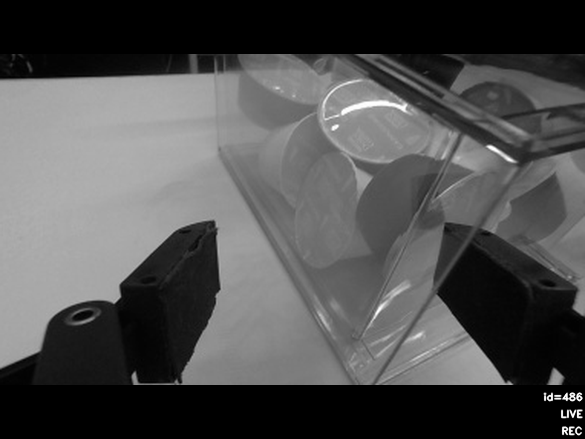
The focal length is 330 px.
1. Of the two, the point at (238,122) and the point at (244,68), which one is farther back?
the point at (238,122)
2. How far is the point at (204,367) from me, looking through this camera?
13.3 cm
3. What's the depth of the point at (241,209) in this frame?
20.3 cm
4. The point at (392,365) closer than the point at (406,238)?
no
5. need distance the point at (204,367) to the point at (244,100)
12.9 cm
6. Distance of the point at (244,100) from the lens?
17.4 cm
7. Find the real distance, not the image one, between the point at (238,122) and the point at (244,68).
3.4 cm
